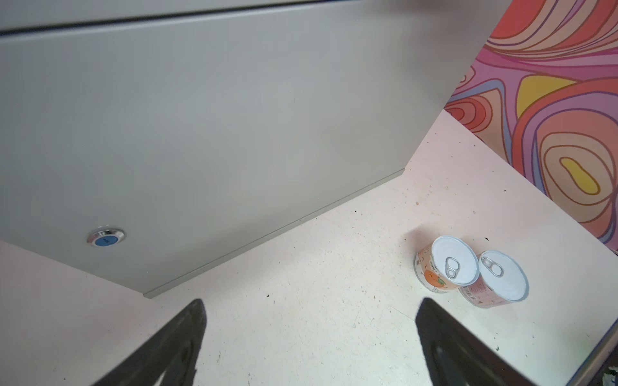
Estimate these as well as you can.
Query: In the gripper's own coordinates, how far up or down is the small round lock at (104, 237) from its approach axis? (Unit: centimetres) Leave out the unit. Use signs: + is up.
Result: -4.2
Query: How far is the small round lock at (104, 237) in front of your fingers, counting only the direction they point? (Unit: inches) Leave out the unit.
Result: 4.1
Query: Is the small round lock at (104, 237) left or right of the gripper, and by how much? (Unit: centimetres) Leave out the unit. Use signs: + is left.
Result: 19.3
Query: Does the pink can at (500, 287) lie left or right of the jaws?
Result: right
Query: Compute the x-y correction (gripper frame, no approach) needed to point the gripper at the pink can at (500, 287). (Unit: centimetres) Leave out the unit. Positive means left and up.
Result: -29.0, -18.4
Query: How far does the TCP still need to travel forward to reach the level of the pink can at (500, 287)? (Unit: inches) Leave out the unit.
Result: 6.5
